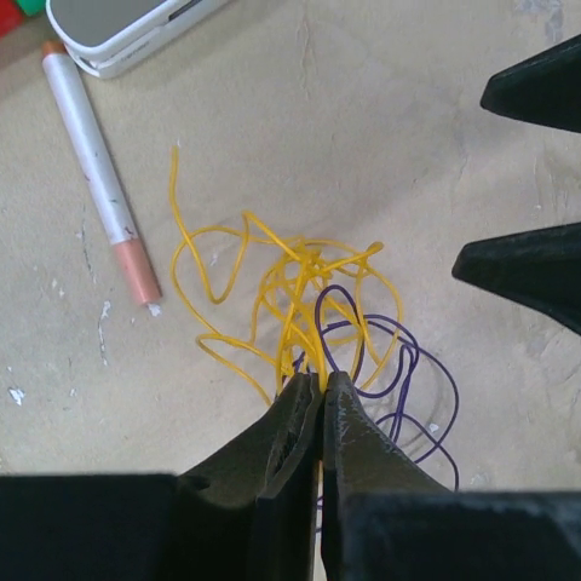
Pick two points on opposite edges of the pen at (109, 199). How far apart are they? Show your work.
Physical size ≈ 12.3 cm
Edges: (50, 42), (148, 303)
Size in the image = √((148 - 50)² + (303 - 42)²) = 279 px
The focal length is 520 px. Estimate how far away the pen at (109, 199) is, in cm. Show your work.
Depth = focal length × physical size / size in the image = 520 × 12.3 / 279 = 22.9 cm
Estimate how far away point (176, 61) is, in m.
0.25
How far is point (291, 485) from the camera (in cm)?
7.2
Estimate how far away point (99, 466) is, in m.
0.25
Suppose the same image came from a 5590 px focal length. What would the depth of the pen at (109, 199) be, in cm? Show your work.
Depth = focal length × physical size / size in the image = 5590 × 12.3 / 279 = 246.4 cm
